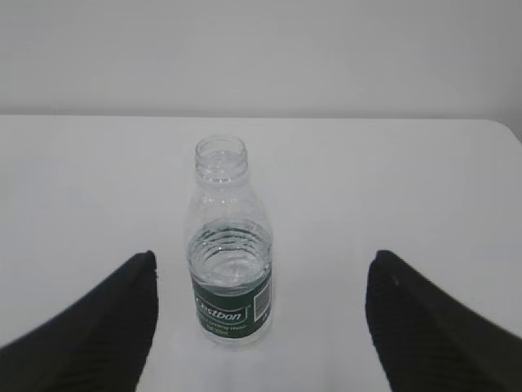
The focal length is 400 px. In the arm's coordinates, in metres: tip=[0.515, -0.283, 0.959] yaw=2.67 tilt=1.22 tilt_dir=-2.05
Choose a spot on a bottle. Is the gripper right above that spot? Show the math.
Bottle: pixel (230, 252)
Where the gripper would land: below the image
Offset right in the image ≈ -0.013 m
Offset up in the image ≈ 0.078 m
Image right, in the arm's axes = (cos(yaw), sin(yaw)) = (cos(2.67), sin(2.67)) = (-0.891, 0.454)
Image up, in the arm's axes = (-sin(yaw), cos(yaw)) = (-0.454, -0.891)
Move = offset right × image right + offset up × image up = -0.013 × (-0.891, 0.454) + 0.078 × (-0.454, -0.891) = (-0.024, -0.075) m
Goal = tip + move = (0.515, -0.283) + (-0.024, -0.075) = (0.491, -0.358) m
Distance to move = √((-0.024)² + (-0.075)²) = 0.079 m
Lined up (within 0.02 m)? 0.079 ≥ 0.02, so no
